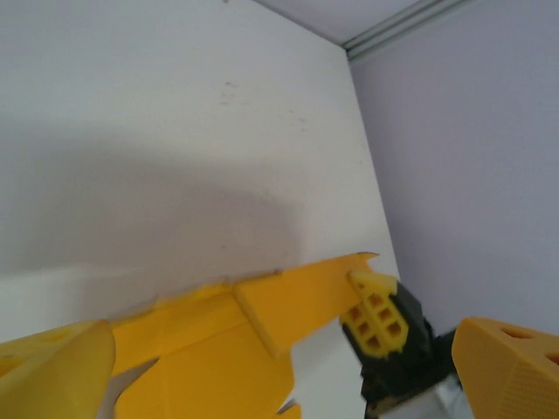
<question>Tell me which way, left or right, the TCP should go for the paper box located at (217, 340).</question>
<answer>Left.</answer>
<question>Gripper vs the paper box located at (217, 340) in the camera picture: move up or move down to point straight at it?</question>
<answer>Down.</answer>
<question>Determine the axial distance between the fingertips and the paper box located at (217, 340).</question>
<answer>6.4 inches.</answer>
